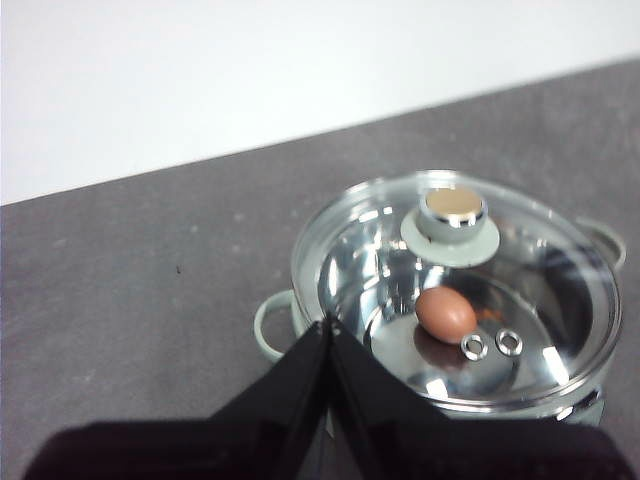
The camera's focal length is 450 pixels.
* **the egg at (445,314) span across:** 51 mm
* **camera range to the egg at (445,314):** 390 mm
* **the lid at (536,282) depth:** 390 mm
* **the lid at (536,282) distance from the egg at (445,314):** 82 mm
